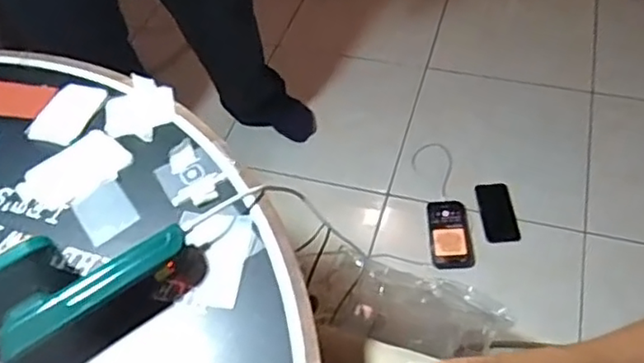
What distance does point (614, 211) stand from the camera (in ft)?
4.568

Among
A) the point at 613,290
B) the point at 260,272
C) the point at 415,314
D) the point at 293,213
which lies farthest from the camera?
the point at 293,213

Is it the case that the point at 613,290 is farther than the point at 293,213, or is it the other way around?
the point at 293,213

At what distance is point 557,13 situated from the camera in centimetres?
160.2

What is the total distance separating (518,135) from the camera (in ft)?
4.550

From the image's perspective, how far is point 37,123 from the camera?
71.5 centimetres

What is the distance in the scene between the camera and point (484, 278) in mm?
1136

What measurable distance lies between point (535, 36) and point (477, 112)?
14.39 inches

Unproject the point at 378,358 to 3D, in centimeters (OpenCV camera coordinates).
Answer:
(5.8, 17.3, 62.2)

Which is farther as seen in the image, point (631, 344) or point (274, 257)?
point (274, 257)

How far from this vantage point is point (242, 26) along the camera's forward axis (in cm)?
121.7

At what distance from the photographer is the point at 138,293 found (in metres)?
0.573

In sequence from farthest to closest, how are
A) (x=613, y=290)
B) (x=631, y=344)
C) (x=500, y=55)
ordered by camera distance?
1. (x=500, y=55)
2. (x=613, y=290)
3. (x=631, y=344)

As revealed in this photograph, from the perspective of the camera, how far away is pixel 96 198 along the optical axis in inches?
25.38

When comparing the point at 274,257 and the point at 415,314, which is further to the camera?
the point at 415,314

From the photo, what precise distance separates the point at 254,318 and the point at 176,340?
2.67 inches

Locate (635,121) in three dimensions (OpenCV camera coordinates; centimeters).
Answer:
(71.6, -13.7, 135.7)

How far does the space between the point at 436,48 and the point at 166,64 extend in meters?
0.700

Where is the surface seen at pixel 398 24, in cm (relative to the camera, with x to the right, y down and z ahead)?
(20.6, -41.6, 160.0)

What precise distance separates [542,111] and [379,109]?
379 mm

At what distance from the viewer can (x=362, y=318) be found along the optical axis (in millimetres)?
981

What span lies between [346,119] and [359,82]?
97 mm

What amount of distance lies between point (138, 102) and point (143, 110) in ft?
0.054
